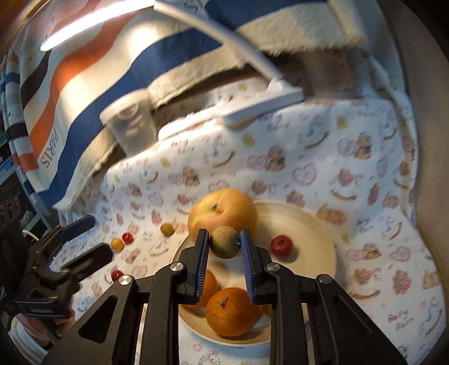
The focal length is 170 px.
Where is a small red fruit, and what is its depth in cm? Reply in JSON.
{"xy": [281, 245], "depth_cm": 17.9}
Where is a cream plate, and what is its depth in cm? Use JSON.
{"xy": [314, 222], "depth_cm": 18.8}
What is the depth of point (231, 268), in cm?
19.7
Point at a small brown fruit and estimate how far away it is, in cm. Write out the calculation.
Pixel: (225, 242)
Edges: (224, 226), (224, 259)
Size in the image = 259 - 226 = 33 px
Physical size ~ 2.5 cm
Distance from the camera = focal length * physical size / size in the image = 170 * 2.5 / 33 = 12.9 cm
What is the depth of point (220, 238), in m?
0.122
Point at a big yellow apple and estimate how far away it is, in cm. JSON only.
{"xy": [222, 213], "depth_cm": 17.5}
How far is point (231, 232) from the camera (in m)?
0.124
